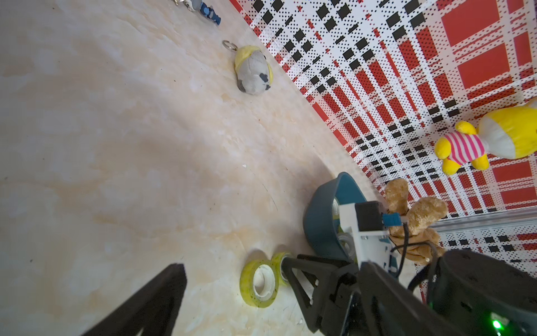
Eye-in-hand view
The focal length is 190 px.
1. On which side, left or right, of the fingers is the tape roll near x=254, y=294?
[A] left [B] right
[A]
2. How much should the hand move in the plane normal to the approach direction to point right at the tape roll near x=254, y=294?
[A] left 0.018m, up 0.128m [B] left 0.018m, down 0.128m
[B]
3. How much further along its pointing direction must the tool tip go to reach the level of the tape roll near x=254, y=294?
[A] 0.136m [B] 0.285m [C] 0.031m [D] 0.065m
[D]
